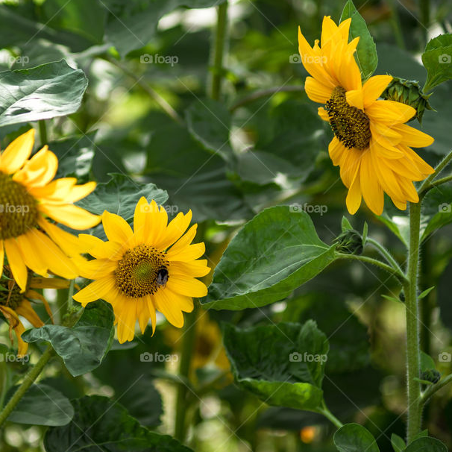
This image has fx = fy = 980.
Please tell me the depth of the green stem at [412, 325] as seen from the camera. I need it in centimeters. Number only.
77.7
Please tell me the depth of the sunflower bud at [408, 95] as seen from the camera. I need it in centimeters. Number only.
70.7
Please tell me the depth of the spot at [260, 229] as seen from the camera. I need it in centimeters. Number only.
77.6
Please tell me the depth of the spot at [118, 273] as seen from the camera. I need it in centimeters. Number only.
74.9
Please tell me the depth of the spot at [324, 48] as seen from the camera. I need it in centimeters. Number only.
72.0
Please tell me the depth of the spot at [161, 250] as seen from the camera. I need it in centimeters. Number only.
74.9
